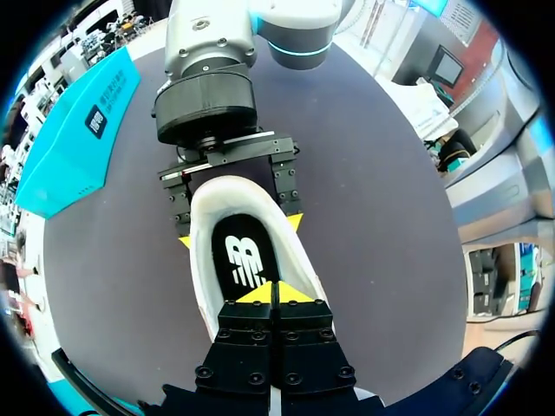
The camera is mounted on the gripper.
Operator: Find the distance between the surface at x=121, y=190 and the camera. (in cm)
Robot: 21.4 cm.
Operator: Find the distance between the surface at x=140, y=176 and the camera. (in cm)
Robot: 22.3 cm.
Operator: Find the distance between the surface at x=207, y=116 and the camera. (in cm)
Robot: 7.9 cm.
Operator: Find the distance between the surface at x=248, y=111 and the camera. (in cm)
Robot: 9.2 cm.
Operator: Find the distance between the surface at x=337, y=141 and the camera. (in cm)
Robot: 26.4 cm.
